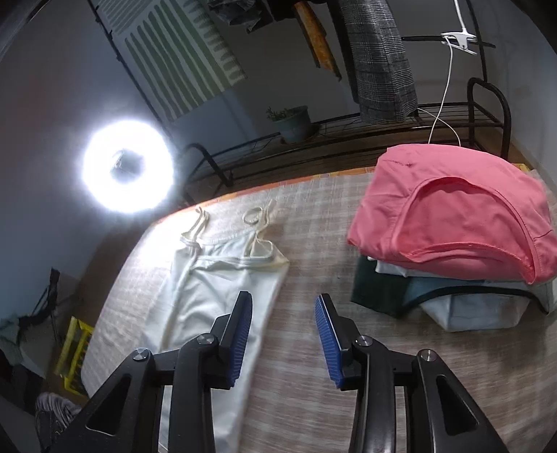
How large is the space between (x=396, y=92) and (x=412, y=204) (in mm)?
429

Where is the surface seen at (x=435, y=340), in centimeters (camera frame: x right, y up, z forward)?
(16.4, -11.6, 16.7)

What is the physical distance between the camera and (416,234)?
189mm

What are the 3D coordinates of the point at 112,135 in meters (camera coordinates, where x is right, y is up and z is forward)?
(-0.488, 0.276, 0.483)

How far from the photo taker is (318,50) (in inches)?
21.39

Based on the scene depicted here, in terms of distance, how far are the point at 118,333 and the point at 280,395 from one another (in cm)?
44.9

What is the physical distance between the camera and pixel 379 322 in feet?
0.692

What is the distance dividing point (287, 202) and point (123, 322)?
487 millimetres

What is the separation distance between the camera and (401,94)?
457 mm

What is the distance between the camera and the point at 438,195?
0.201 metres

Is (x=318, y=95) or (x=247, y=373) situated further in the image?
(x=318, y=95)

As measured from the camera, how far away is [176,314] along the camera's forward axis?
34.9 centimetres

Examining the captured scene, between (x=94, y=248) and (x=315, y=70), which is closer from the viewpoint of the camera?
(x=315, y=70)

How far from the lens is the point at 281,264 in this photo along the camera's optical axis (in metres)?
0.322

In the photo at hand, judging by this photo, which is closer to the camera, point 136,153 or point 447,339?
point 447,339

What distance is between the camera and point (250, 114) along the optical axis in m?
1.386

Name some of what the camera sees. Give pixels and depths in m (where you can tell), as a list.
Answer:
- plant pot [294, 124]: 0.794 m
- yellow crate [75, 354]
- lit ring light [128, 165]

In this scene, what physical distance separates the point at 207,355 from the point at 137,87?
4.055ft
